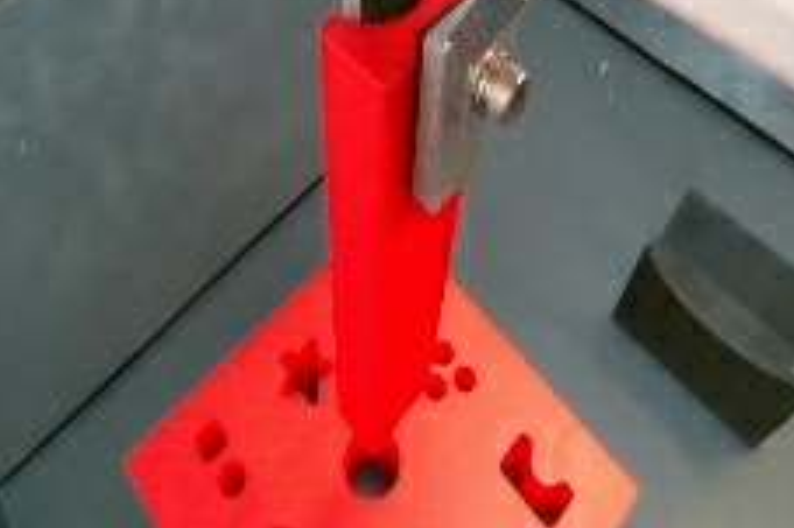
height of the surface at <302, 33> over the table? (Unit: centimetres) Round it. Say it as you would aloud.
nine centimetres
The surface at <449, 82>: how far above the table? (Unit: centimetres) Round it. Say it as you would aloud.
thirty centimetres
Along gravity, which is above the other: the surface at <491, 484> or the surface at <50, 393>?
the surface at <491, 484>
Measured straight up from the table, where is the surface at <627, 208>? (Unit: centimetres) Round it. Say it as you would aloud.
zero centimetres
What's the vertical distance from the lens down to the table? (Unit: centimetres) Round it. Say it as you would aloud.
thirty-eight centimetres
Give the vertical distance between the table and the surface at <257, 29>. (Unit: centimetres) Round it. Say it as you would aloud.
eleven centimetres
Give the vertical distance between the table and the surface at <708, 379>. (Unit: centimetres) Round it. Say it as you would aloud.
two centimetres
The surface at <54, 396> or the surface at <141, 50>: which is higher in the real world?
the surface at <141, 50>
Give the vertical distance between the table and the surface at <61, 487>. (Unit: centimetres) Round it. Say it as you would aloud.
zero centimetres
